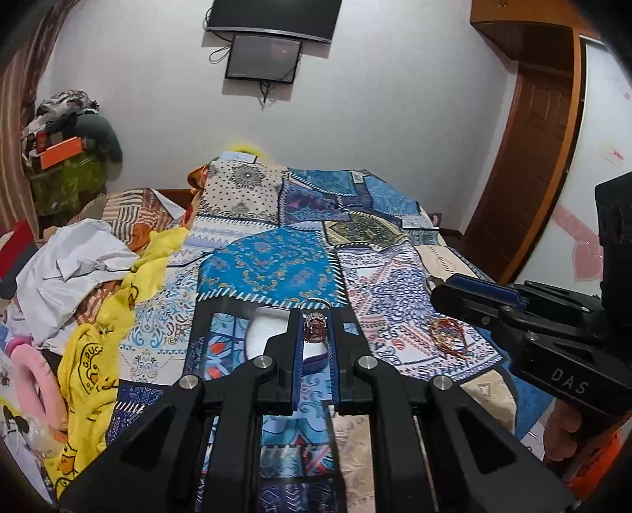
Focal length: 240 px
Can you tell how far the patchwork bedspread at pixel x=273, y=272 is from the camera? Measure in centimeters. About 37.7 cm
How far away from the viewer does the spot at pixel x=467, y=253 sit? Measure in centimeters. About 203.6 cm
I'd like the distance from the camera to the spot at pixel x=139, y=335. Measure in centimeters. About 24.8 cm
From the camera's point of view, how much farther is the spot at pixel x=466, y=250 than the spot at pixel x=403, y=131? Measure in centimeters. About 55.8 cm
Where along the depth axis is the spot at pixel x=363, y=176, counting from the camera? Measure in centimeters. About 94.1 cm
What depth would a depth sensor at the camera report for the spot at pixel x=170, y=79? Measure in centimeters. About 95.3 cm
